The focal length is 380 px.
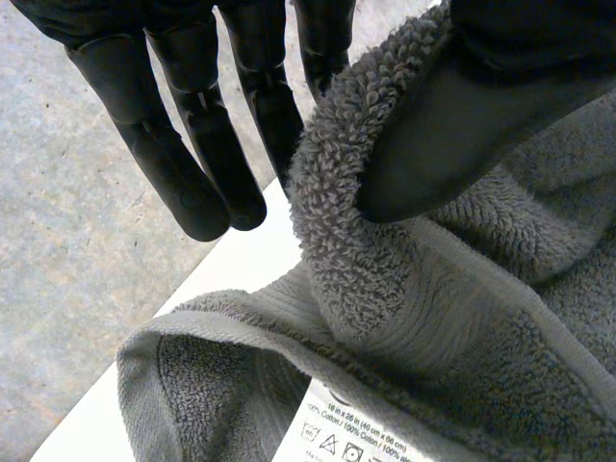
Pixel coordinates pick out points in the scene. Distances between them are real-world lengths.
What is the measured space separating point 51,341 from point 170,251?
21.3cm

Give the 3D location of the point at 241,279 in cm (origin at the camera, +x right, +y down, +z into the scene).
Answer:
(-8.7, 5.8, 48.3)

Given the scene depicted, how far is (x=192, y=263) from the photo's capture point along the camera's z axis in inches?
25.27

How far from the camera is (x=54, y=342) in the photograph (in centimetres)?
55.7

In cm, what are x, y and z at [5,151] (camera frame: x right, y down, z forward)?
(-41.7, -11.4, 51.4)

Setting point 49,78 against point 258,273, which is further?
point 49,78

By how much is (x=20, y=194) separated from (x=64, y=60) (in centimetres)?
20.3

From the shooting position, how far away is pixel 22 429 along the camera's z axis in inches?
21.51

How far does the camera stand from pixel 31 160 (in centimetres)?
52.8

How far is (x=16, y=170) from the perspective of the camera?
0.521 metres

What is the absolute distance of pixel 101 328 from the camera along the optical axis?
0.585m

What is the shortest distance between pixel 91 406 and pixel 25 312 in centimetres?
16.6

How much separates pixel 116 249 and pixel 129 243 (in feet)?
0.065

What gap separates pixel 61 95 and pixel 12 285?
0.915ft

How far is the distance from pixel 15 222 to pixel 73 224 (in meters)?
0.069

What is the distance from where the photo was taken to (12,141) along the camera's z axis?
0.517 m

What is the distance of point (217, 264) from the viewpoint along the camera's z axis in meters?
0.586

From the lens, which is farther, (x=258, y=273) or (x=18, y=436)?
(x=18, y=436)

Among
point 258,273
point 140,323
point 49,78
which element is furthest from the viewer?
point 140,323

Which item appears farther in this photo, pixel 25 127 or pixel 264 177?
pixel 264 177

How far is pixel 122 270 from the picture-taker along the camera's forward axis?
1.945 ft

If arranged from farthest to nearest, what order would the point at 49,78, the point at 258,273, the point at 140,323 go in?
the point at 140,323 → the point at 49,78 → the point at 258,273

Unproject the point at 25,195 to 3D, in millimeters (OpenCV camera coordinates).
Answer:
(-400, -54, 528)
